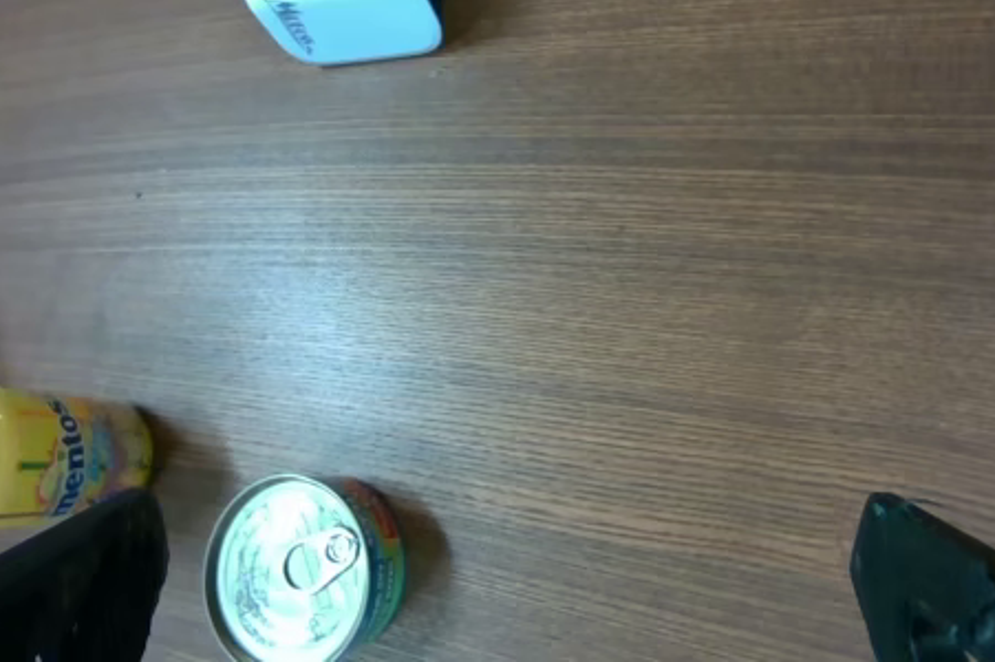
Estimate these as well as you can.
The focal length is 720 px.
how far do I still have to push forward to be even with the tin can at x=303, y=570
12.9 centimetres.
Tell me whether the tin can at x=303, y=570 sits left of the fingers. (yes/no)
Yes.
on the wrist cam picture how far up or down is the tin can at x=303, y=570 from where the fingers aim
Down 15.2 centimetres.
